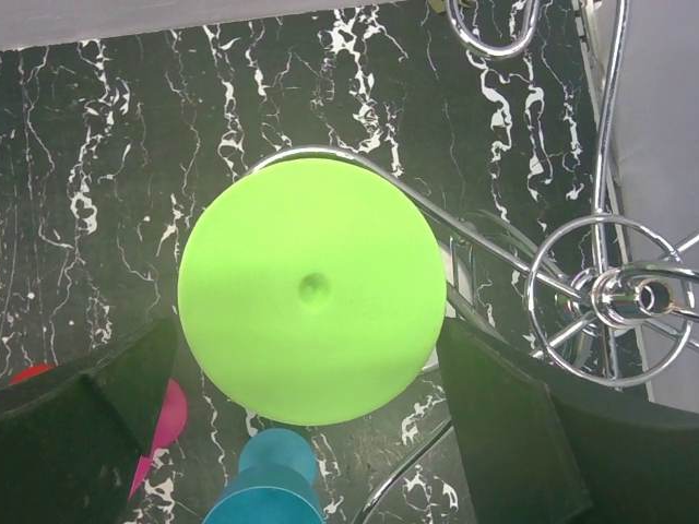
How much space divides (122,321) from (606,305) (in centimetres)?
42.5

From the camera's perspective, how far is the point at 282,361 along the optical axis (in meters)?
0.131

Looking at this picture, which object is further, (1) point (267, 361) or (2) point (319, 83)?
(2) point (319, 83)

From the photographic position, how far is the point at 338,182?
132mm

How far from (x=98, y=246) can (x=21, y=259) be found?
0.256ft

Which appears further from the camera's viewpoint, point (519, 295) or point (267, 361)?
point (519, 295)

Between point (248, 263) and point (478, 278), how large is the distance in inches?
15.43

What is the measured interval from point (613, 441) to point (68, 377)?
9.4cm

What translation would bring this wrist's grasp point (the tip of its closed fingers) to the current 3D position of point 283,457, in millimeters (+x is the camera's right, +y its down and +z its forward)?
(-44, 152, 261)

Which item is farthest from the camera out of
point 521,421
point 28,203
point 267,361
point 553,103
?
point 553,103

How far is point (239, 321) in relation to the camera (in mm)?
130

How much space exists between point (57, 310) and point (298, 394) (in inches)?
16.31

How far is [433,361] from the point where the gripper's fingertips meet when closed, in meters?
0.343

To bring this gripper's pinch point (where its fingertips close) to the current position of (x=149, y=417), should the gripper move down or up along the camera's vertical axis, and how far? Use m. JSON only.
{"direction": "down", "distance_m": 0.021}

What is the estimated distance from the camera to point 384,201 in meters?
0.133

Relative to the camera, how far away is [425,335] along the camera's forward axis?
0.449 ft

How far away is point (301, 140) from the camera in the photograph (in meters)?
0.483

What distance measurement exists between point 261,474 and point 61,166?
0.360 m

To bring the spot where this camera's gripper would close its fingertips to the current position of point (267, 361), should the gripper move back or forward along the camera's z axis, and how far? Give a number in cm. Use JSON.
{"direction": "back", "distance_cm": 1.8}

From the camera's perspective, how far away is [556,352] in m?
0.162

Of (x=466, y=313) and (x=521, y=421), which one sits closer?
(x=521, y=421)

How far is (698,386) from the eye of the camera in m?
0.471

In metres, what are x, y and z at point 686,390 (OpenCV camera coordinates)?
(0.326, 0.125, 0.483)

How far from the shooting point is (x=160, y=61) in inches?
18.68

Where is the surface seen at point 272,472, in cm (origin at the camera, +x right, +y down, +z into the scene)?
(-5.5, 14.9, 32.9)

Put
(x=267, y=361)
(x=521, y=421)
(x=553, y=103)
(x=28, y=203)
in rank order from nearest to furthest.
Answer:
1. (x=521, y=421)
2. (x=267, y=361)
3. (x=28, y=203)
4. (x=553, y=103)

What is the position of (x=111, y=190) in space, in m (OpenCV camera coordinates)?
(-0.239, -0.072, 0.458)
